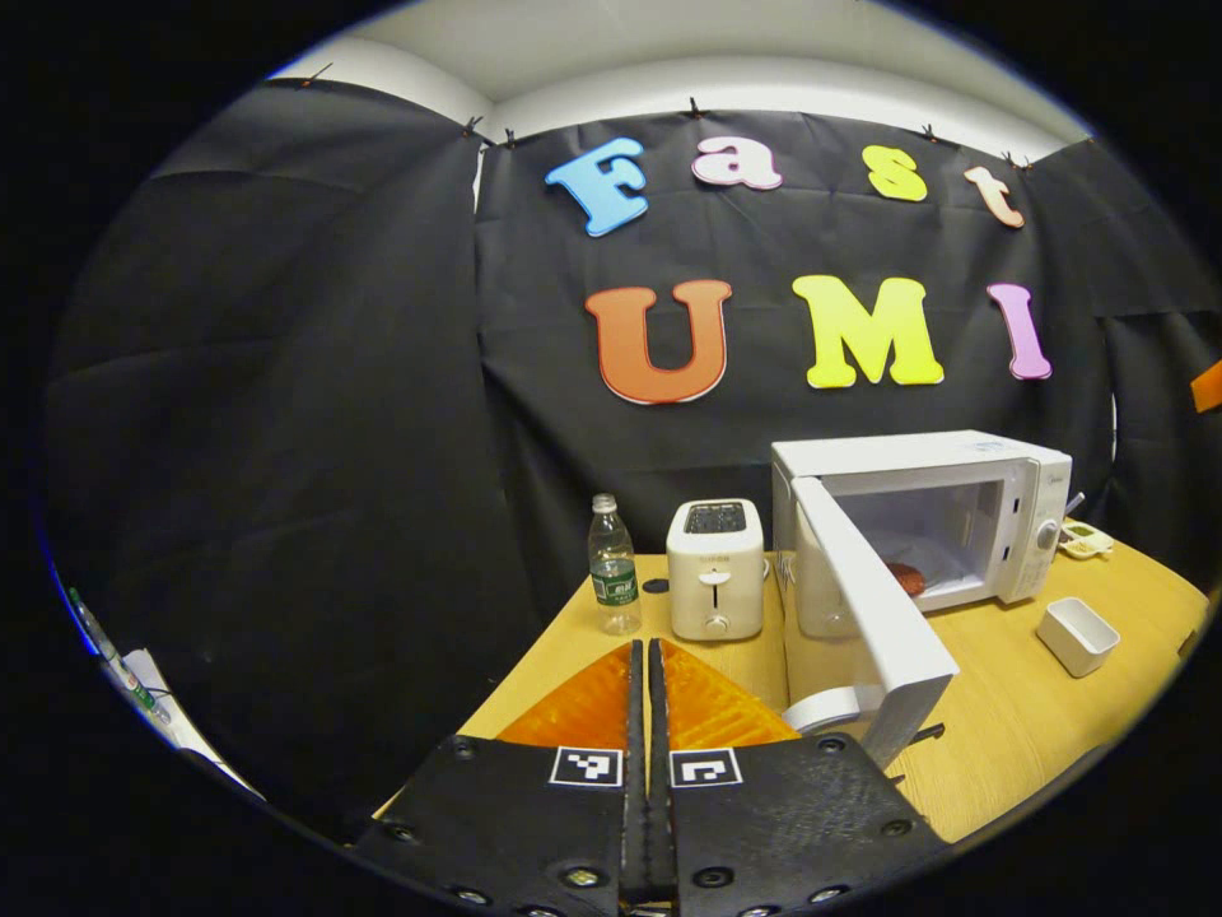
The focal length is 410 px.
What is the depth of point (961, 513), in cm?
46.1
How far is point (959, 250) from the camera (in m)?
0.67
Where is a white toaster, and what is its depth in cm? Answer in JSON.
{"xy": [713, 543], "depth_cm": 44.6}
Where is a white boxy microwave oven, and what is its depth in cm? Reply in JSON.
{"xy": [940, 504], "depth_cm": 52.6}
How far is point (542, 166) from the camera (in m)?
0.72
